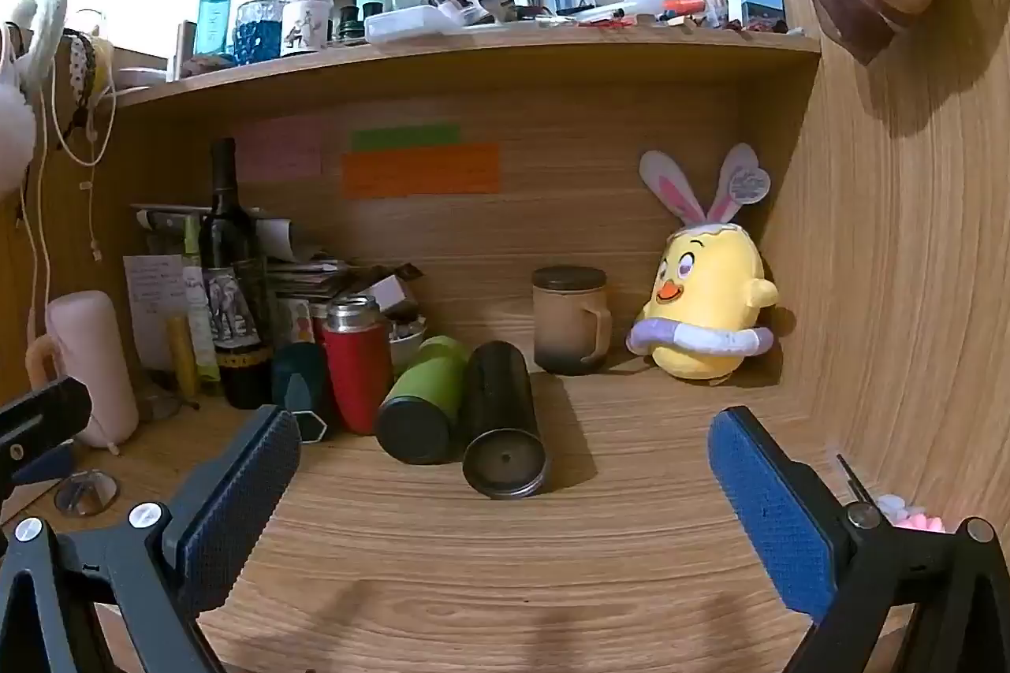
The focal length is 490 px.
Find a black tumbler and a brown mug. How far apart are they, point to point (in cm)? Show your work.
Black tumbler: pixel (504, 458), depth ~ 34.1 cm
Brown mug: pixel (570, 297), depth ~ 53.7 cm
Difference across the image ~ 13.3 cm
Depth difference = 53.7 - 34.1 = 19.6 cm
Total distance = sqrt(difference across the image**2 + depth difference**2) = sqrt(13.3**2 + 19.6**2) = 23.7 cm
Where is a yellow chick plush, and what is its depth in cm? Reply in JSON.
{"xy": [709, 294], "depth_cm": 47.2}
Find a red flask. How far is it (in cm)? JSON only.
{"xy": [355, 329], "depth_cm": 41.6}
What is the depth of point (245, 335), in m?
0.46
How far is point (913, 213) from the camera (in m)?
0.26
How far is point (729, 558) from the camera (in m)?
0.25
